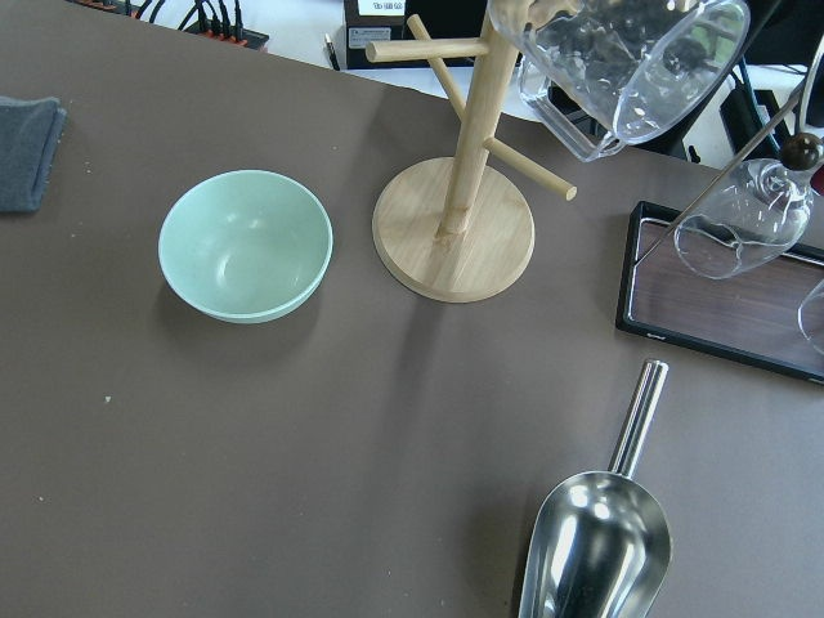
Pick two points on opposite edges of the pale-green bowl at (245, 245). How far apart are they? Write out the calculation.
Real size ≈ 13.3 cm
Edge pixels: (159, 246), (331, 246)
Size in pixels = 331 - 159 = 172 px
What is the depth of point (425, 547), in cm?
44.5
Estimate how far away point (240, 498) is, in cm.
44.7
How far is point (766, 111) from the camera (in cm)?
72.7
